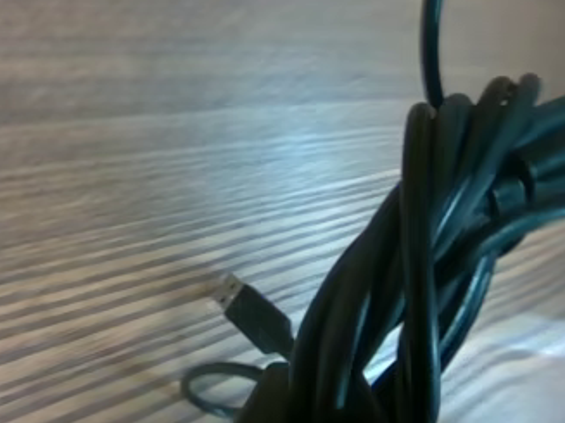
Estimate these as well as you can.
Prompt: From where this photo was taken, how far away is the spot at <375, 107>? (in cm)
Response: Roughly 26.5 cm

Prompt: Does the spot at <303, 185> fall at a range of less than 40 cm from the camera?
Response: Yes

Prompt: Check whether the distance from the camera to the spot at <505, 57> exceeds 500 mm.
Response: No

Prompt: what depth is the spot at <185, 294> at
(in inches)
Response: Roughly 8.2 in

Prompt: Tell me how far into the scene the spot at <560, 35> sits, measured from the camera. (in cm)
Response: Roughly 37.0 cm

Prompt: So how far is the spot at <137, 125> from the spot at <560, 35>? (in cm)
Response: Roughly 31.1 cm

